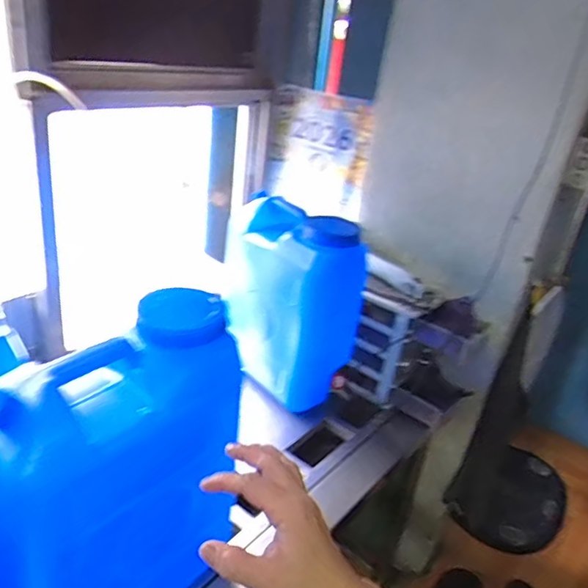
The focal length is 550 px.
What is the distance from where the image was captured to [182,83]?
138.4 cm

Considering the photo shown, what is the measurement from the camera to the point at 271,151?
5.354 ft

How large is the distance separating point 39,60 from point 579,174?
3.578 ft

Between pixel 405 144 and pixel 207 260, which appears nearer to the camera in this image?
pixel 405 144

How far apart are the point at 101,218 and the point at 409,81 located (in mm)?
1445

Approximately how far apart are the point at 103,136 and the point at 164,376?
1647 millimetres

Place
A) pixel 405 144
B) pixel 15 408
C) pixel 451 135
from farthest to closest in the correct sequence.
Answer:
pixel 405 144 → pixel 451 135 → pixel 15 408

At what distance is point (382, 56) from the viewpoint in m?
1.301

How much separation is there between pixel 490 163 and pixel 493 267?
11.34 inches

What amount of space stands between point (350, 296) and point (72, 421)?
2.523 ft

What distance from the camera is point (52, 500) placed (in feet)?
1.974

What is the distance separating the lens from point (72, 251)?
2.249 meters

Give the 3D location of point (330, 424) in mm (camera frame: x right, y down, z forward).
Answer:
(86, 310, 1292)

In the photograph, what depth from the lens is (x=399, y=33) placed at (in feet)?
4.091

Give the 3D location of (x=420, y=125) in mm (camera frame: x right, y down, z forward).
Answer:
(283, -376, 1218)

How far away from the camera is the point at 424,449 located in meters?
1.484

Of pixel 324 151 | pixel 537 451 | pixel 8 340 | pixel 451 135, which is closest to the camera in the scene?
pixel 8 340

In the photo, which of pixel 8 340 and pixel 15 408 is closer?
pixel 15 408

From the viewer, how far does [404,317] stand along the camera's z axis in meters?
1.271

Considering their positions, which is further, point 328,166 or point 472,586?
point 472,586

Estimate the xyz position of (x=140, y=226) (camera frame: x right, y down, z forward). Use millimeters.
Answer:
(-620, -274, 2199)

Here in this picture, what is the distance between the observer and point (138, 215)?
218.3 cm

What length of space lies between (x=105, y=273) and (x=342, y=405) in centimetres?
133.5
